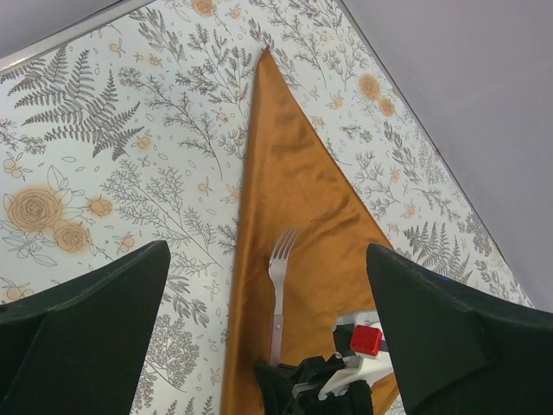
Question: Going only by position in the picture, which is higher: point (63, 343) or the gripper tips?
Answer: the gripper tips

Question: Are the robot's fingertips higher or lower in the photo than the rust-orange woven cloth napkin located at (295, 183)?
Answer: lower

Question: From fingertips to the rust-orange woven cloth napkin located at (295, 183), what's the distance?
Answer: 28.9 centimeters

